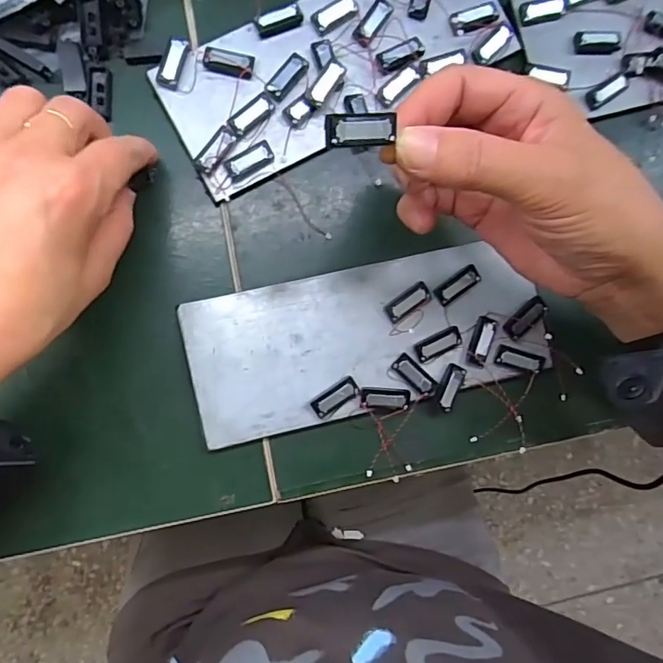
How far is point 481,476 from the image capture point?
1.067 m

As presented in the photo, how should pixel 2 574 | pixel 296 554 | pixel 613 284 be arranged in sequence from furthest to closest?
1. pixel 2 574
2. pixel 296 554
3. pixel 613 284

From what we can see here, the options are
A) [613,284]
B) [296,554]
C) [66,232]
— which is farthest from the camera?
[296,554]

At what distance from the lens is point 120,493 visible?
27.9 cm

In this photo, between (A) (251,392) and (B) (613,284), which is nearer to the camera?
(B) (613,284)

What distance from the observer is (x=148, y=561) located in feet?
1.514

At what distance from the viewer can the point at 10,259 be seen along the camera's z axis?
0.652 feet

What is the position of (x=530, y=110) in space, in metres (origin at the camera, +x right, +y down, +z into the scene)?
(0.080, -0.089, 0.216)

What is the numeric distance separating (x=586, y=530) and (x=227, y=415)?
1.058 metres

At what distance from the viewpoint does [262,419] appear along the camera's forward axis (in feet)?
0.951

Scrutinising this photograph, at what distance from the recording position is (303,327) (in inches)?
11.63

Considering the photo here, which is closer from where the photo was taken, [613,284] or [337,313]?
[613,284]

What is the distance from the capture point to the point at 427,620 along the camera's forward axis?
0.301m

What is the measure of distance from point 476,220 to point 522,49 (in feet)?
0.414

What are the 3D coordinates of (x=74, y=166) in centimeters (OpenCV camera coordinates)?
(-10.2, -6.6, 21.0)

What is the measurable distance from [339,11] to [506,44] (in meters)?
0.099

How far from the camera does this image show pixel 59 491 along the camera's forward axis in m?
0.275

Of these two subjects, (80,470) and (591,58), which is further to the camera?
(591,58)

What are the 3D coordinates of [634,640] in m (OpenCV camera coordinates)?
(0.614, 0.626, 1.063)

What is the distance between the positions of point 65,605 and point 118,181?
0.994 m

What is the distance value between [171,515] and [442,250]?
0.211 metres

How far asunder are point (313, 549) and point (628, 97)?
1.314 feet

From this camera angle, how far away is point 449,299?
11.85 inches
